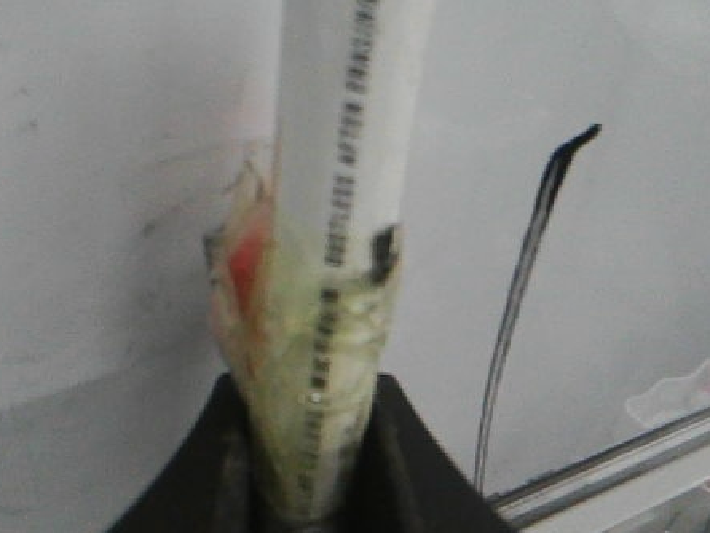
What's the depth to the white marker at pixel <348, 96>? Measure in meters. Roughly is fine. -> That's 0.07 m.
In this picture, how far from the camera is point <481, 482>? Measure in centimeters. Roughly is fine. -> The depth is 24 cm.
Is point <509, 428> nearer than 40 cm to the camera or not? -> Yes.
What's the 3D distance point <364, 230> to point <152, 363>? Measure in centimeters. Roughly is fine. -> 7 cm or so.
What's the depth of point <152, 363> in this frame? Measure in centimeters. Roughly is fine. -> Depth: 14 cm.
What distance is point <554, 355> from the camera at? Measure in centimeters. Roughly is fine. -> Maybe 21 cm.
